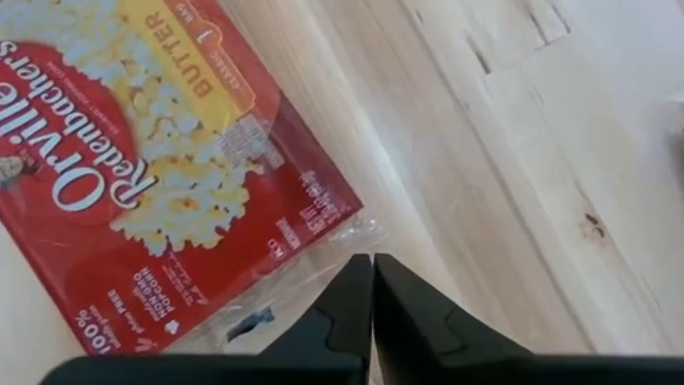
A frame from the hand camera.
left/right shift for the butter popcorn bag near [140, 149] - 74 mm to the left
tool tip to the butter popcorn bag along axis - 37 mm
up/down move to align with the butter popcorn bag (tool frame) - 24 mm up
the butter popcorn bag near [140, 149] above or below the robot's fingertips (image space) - above
